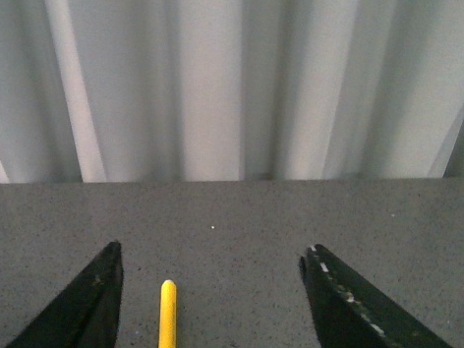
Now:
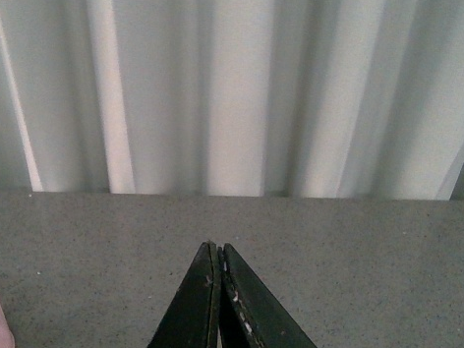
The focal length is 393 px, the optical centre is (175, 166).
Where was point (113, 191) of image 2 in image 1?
[84, 180]
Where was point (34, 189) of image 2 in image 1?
[0, 181]
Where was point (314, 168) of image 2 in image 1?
[297, 149]
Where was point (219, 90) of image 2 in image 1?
[190, 68]
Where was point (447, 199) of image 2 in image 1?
[440, 176]
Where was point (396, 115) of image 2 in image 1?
[384, 89]
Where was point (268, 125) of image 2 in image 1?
[245, 104]
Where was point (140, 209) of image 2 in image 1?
[111, 199]
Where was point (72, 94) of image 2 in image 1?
[32, 78]
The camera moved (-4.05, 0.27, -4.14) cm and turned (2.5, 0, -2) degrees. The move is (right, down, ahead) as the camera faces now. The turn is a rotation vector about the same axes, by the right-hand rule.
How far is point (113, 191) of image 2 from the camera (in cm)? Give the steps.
In image 1: (84, 180)
Lens distortion: small
With the camera's turn undone = (84, 180) rotated by (-2.5, 0, 2) degrees = (83, 194)
Shift in x = 83 − 113 = -30 px
Pixels from centre = 83 − 175 = -92 px
Depth = (focal length × move right − pixels from centre × move ahead) / shift = (393 × (-4.05) − (-92) × (-4.14)) / (-30) = (-1591.65 − 380.88) / (-30) = -1972.53 / (-30) = 65.8 cm
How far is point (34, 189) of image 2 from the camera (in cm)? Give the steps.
In image 1: (0, 181)
Lens distortion: small
With the camera's turn undone = (0, 181) rotated by (-2.5, 0, 2) degrees = (-1, 192)
Shift in x = -1 − 34 = -35 px
Pixels from centre = -1 − 175 = -176 px
Depth = (focal length × move right − pixels from centre × move ahead) / shift = (393 × (-4.05) − (-176) × (-4.14)) / (-35) = (-1591.65 − 728.64) / (-35) = -2320.29 / (-35) = 66.3 cm
